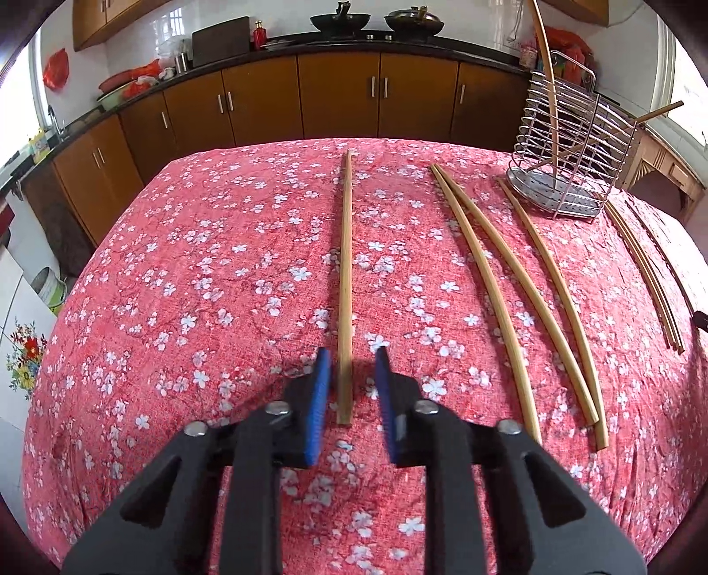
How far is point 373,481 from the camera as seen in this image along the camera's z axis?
0.306 feet

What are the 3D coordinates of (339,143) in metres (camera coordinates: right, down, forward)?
(-0.017, -0.174, 0.298)

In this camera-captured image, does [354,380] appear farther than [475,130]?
No

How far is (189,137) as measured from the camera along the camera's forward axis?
1136 mm

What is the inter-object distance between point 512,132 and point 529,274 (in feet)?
4.850

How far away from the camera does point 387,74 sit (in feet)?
3.166

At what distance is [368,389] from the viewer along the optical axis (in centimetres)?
12.0

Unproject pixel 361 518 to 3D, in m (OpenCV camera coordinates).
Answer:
(0.003, 0.094, 0.082)

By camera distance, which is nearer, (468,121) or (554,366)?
(554,366)

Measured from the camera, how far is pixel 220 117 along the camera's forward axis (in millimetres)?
1082

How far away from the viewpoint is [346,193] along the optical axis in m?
0.218

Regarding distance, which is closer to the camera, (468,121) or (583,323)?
(583,323)

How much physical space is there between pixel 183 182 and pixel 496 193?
1.097ft

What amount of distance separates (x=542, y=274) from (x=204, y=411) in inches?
9.05

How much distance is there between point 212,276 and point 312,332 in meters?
0.082

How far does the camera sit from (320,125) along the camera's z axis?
46.45 inches

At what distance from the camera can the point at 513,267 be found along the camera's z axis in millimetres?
166

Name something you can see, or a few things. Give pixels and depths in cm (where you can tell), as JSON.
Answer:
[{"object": "long wooden chopstick", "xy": [345, 283], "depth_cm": 15.7}, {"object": "wire utensil holder", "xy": [571, 173]}]
